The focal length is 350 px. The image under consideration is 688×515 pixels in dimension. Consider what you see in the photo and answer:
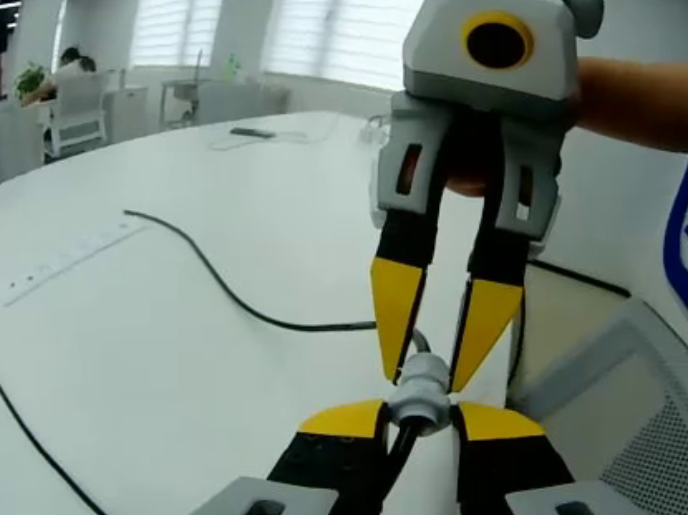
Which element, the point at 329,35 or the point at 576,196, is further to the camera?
the point at 329,35

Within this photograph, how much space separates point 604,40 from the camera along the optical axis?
1.495m

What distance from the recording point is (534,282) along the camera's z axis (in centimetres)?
215.7

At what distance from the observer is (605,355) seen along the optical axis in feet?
0.761

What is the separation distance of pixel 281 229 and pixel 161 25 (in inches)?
167.62

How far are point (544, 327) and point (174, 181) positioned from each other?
6.222 feet

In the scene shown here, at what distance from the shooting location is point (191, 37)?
2.966 m

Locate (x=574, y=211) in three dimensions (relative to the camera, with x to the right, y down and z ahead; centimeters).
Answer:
(158.9, -32.2, 204.1)

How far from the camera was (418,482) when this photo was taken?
233 mm

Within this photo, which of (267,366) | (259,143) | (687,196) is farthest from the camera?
(687,196)

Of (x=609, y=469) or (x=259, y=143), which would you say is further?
(x=259, y=143)

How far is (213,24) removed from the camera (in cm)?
279.7

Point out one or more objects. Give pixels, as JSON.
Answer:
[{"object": "black cable", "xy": [400, 452]}, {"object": "cable gland", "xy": [421, 389]}]

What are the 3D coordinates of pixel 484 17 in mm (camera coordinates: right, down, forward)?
(47, -88, 98)

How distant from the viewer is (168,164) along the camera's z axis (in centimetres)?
82.1

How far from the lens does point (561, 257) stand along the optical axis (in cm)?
221.3

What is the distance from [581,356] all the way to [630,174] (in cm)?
234.1

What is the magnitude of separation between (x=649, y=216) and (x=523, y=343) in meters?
1.419
